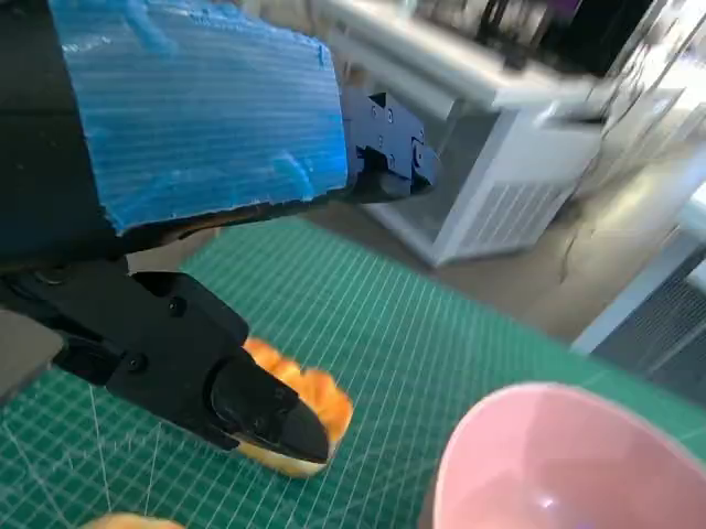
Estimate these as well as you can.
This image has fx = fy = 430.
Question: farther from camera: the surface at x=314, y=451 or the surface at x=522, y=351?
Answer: surface at x=522, y=351

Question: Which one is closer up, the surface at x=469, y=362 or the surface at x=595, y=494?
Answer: surface at x=595, y=494

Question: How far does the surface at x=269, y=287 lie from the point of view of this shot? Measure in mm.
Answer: 377

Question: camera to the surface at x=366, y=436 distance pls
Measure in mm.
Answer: 297

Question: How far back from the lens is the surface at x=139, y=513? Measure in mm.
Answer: 224

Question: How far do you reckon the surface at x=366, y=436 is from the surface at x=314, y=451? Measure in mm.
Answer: 203

